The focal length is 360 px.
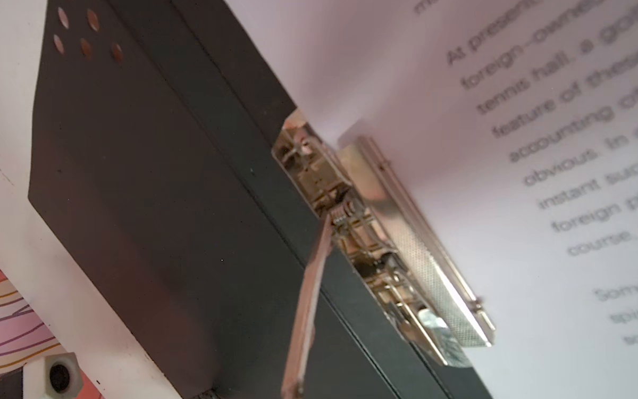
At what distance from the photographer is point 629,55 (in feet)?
0.27

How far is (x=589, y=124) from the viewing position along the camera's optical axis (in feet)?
0.29

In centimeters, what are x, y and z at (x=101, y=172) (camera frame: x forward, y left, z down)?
(18.9, 12.6, -1.5)

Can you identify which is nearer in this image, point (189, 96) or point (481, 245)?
point (481, 245)

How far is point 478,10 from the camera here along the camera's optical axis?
3.47 inches

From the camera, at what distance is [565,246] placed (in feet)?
0.33

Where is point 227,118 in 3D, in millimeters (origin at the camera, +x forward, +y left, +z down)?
(131, 35, -28)

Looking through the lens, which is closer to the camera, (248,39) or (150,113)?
(248,39)

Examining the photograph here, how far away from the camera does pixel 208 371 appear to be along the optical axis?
0.24 meters

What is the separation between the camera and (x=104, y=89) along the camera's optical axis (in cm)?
15.5

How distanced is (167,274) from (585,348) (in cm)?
19.1

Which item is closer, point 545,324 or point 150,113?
point 545,324

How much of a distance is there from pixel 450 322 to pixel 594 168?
0.196 ft

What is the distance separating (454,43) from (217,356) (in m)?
0.21

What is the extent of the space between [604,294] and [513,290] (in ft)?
0.06

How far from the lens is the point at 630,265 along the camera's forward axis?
9.8 centimetres

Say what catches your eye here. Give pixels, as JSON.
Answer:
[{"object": "silver clip lever", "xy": [304, 317]}]

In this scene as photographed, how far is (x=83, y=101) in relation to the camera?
0.549ft
